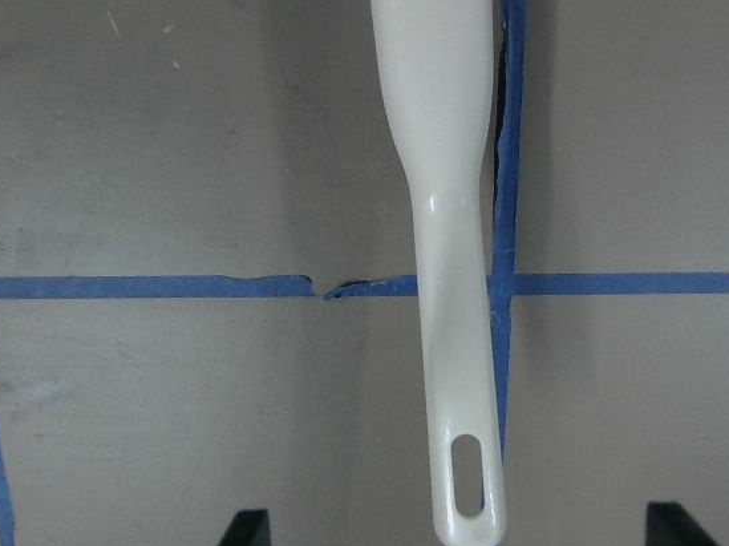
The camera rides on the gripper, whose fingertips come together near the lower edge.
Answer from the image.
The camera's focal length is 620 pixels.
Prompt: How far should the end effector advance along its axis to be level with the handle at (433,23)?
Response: approximately 4.7 centimeters

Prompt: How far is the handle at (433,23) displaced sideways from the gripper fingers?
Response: left by 0.4 centimeters

